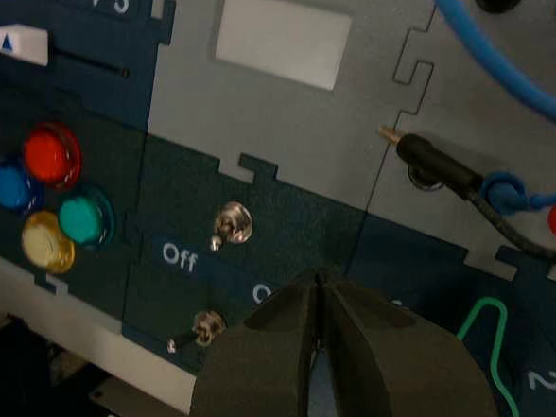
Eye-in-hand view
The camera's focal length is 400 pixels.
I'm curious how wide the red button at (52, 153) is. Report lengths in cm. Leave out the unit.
2.7

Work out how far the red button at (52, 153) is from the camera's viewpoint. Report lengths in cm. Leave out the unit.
18.5

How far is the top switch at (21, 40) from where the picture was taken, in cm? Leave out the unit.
16.8

